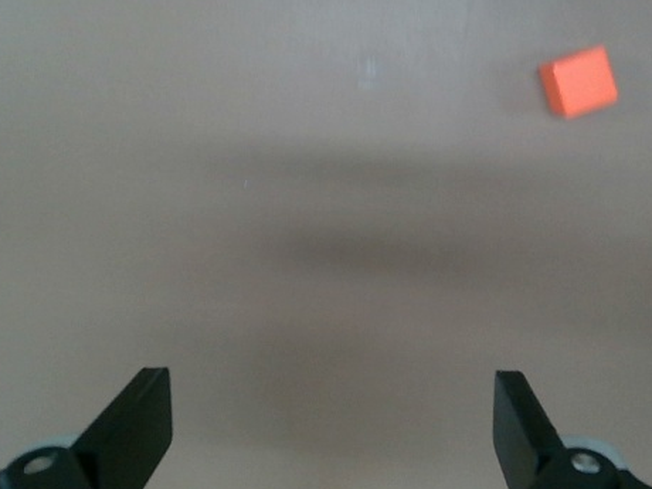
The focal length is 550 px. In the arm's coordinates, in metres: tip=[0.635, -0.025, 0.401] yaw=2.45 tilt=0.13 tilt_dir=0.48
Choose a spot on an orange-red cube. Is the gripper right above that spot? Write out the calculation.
Orange-red cube: at (580, 84)
Going straight down, the gripper lands at: (378, 153)
Gap right in the picture: about 0.187 m
Gap up in the picture: about 0.069 m
Picture right, in the arm's axes = (cos(yaw), sin(yaw)) = (cos(2.45), sin(2.45)) = (-0.770, 0.638)
Picture up, in the arm's axes = (-sin(yaw), cos(yaw)) = (-0.638, -0.770)
Move = gap right * picture right + gap up * picture up = 0.187 * (-0.770, 0.638) + 0.069 * (-0.638, -0.770) = (-0.188, 0.066) m
Target = tip + move = (0.635, -0.025) + (-0.188, 0.066) = (0.447, 0.041) m
Length of the move = sqrt((-0.188)^2 + 0.066^2) = 0.199 m
Lined up (within 0.02 m)? 0.199 >= 0.02, so no
